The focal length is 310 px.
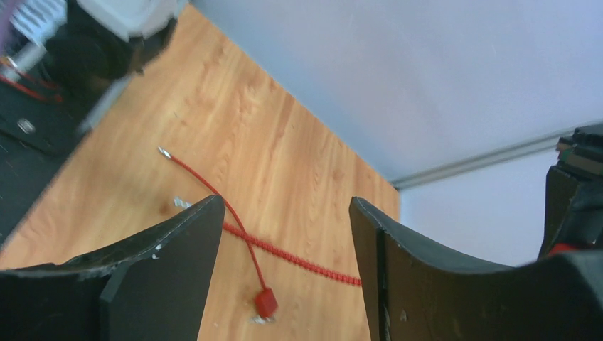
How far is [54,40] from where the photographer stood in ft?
0.890

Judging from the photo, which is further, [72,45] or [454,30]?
[454,30]

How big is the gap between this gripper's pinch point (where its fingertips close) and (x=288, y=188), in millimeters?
413

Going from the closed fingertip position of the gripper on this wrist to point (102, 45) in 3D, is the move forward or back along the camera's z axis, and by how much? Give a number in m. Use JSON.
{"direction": "forward", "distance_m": 0.113}

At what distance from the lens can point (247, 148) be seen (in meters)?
0.520

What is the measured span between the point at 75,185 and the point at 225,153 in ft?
0.674

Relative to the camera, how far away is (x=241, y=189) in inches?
19.12

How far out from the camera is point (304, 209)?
0.577m

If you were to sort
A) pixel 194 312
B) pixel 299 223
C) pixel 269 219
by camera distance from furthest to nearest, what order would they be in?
1. pixel 299 223
2. pixel 269 219
3. pixel 194 312

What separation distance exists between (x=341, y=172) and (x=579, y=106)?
501 mm

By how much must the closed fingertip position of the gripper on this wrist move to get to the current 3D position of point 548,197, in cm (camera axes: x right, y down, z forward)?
(17.5, 0.1, 5.5)

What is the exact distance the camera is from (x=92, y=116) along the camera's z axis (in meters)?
0.355

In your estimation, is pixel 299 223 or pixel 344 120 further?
pixel 344 120

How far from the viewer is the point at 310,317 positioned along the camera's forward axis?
0.507 meters

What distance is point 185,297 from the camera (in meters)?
0.101

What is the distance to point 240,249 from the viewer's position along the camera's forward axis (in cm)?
45.1

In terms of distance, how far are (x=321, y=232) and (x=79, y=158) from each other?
0.409 metres

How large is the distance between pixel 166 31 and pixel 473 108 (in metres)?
0.631

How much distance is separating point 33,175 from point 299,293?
39.0cm

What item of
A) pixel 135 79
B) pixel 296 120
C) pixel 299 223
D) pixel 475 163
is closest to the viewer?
pixel 135 79

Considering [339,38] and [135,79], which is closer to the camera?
[135,79]

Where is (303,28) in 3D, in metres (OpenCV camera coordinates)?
(0.011, -0.271, 0.584)

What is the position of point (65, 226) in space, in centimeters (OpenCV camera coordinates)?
(-23.9, 6.0, 30.9)

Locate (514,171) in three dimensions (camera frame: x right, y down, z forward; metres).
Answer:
(0.520, 0.007, 0.727)

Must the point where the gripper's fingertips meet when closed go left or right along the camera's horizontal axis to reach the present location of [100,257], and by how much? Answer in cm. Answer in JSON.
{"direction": "left", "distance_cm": 4.6}

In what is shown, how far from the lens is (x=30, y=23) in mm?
341

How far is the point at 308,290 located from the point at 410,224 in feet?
1.436
